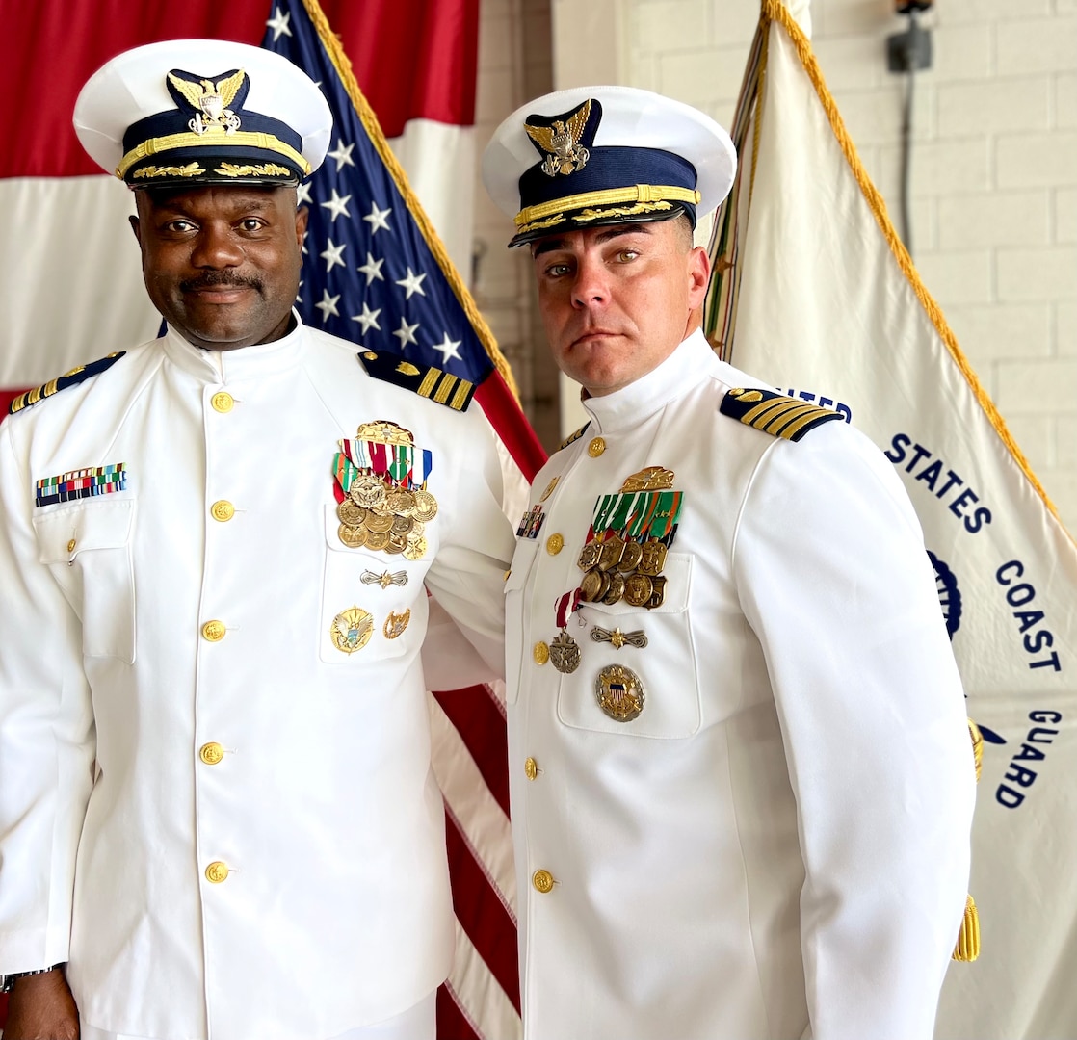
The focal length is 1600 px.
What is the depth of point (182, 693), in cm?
160.0
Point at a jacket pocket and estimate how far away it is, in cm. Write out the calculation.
Position in the image: (641, 664)
Opposite edges: (604, 731), (691, 557)
Size in the image = sqrt((691 - 604)^2 + (731 - 557)^2) = 195 px
True size: about 17.6 cm
Distance = focal length * true size / size in the image = 1600 * 17.6 / 195 = 144.4 cm
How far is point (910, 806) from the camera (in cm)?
134.7
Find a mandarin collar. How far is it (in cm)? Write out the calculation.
Position in the image: (237, 356)
Opposite edges: (170, 359), (302, 352)
Size in the image = sqrt((302 - 170)^2 + (359 - 352)^2) = 132 px
True size: about 14.2 cm
Distance = focal length * true size / size in the image = 1600 * 14.2 / 132 = 172.1 cm
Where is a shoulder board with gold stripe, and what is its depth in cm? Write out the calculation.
Position in the image: (774, 412)
Opposite edges: (722, 403), (840, 418)
Size in the image = sqrt((840 - 722)^2 + (418 - 403)^2) = 119 px
True size: about 10.9 cm
Distance = focal length * true size / size in the image = 1600 * 10.9 / 119 = 146.6 cm
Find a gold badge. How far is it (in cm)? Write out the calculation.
Position in the image: (563, 143)
Opposite edges: (547, 175), (588, 98)
Size in the image = sqrt((588 - 547)^2 + (175 - 98)^2) = 87 px
True size: about 8.4 cm
Distance = focal length * true size / size in the image = 1600 * 8.4 / 87 = 154.5 cm
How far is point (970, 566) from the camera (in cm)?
193.4
